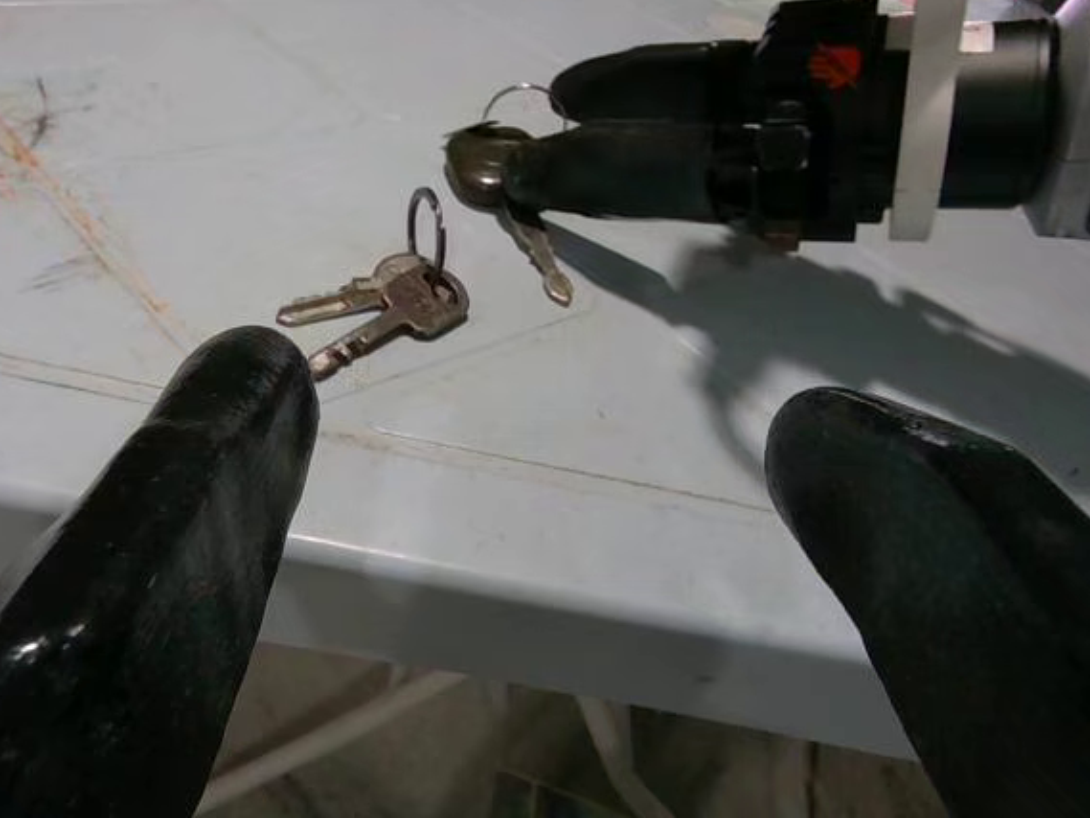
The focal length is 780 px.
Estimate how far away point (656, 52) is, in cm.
24.1
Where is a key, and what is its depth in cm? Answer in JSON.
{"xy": [359, 295], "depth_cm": 19.7}
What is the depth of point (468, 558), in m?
0.151
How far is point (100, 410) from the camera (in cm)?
15.8
